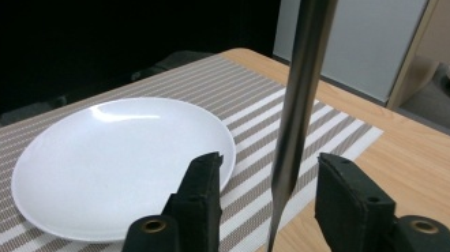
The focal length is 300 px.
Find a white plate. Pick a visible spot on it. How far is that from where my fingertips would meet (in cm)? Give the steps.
Where the fingertips would meet: pixel (266, 175), depth ≈ 11.2 cm
White plate: pixel (102, 166), depth ≈ 28.8 cm
Ahead = object depth − fingertip depth = 28.8 − 11.2 = 17.6 cm
Right of the fingertips ≈ -14.5 cm
Down from the fingertips ≈ 0.2 cm
Straight-line distance = √(ahead² + right² + down²) = √(17.6² + (-14.5)² + 0.2²) = 22.8 cm
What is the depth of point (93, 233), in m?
0.221
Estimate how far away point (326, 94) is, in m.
0.424
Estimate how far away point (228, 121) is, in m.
0.362
